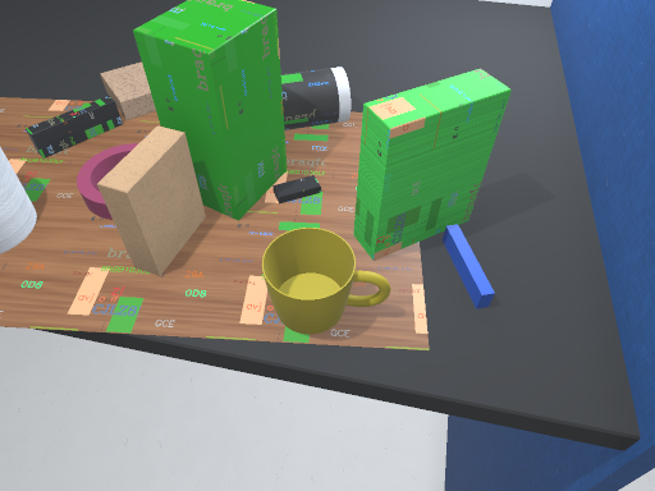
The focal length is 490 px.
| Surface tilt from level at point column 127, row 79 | 0 deg |
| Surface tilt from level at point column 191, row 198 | 90 deg |
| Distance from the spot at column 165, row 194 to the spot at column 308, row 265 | 14.7cm |
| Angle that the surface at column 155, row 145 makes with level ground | 0 deg |
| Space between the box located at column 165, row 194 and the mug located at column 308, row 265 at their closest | 11.0cm |
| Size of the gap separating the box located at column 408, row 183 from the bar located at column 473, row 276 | 0.9cm |
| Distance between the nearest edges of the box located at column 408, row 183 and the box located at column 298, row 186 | 7.5cm |
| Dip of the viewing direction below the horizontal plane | 49 deg |
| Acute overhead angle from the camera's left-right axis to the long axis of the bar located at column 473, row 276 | 78 deg |
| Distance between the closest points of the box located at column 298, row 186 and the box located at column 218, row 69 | 0.7cm |
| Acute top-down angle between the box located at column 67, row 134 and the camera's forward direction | 46 deg |
